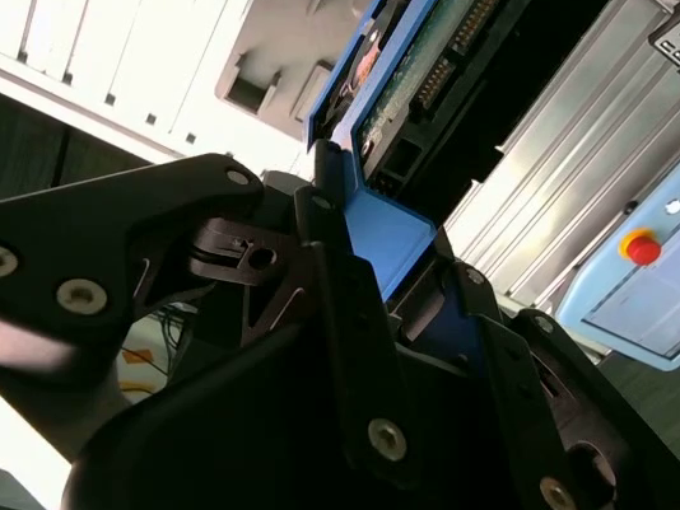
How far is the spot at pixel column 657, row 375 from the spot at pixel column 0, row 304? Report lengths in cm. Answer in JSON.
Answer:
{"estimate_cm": 230.3}
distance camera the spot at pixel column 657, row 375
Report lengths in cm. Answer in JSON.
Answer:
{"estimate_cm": 193.9}
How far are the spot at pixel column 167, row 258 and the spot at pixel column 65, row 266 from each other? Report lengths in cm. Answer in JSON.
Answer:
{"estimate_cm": 3.0}
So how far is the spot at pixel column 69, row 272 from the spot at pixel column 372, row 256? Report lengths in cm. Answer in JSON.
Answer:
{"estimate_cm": 8.0}
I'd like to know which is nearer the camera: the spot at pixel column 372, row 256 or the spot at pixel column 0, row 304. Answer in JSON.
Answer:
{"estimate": "spot at pixel column 0, row 304"}
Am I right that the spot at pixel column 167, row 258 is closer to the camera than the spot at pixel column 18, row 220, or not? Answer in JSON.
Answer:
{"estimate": false}
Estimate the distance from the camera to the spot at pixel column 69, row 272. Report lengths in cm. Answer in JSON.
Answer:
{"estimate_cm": 7.1}
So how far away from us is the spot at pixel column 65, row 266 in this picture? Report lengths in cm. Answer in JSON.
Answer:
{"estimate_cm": 7.2}
